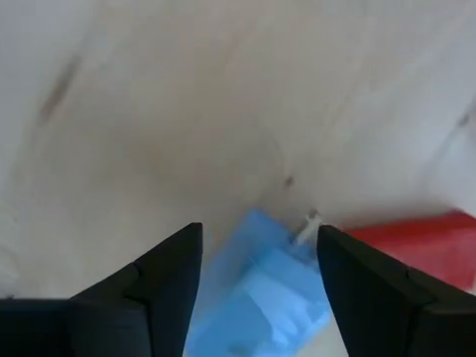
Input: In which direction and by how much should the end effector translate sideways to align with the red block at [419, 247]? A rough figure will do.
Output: Something like 7 centimetres right.
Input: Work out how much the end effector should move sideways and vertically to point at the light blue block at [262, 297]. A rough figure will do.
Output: 0 centimetres right and 3 centimetres down should do it.
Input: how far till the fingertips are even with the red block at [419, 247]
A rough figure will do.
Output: 2 centimetres forward.
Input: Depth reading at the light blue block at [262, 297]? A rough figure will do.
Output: Its depth is about 12 centimetres.
